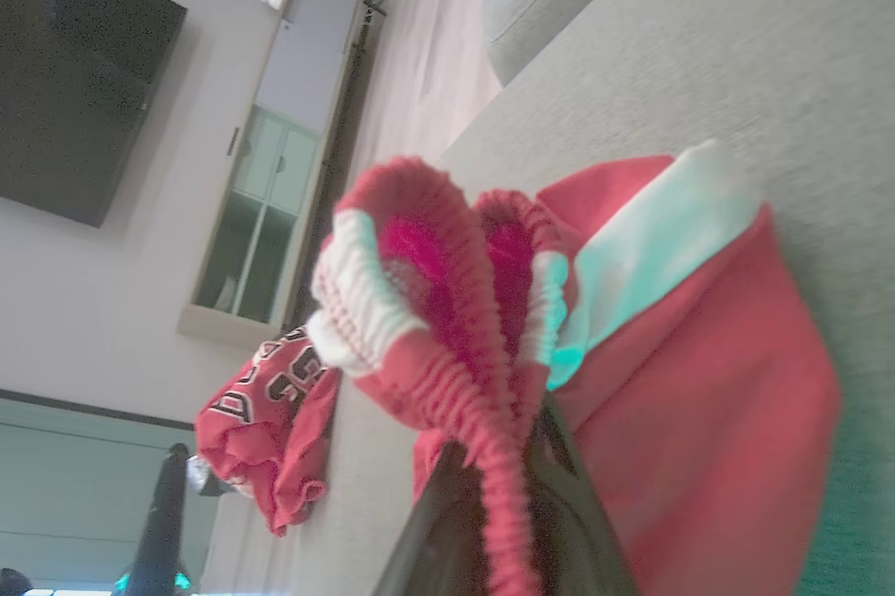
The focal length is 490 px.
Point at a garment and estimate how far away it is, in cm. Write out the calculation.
Position in the image: (261, 424)
Endpoints: (235, 376), (323, 466)
Size in pixels = sqrt((323 - 235)**2 + (466 - 376)**2) = 126 px
Actual size ~ 12.1 cm
Distance = focal length * actual size / size in pixels = 490 * 12.1 / 126 = 47.1 cm
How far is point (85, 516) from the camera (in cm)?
204.7
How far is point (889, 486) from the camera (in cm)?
11.3
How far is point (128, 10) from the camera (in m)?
2.162
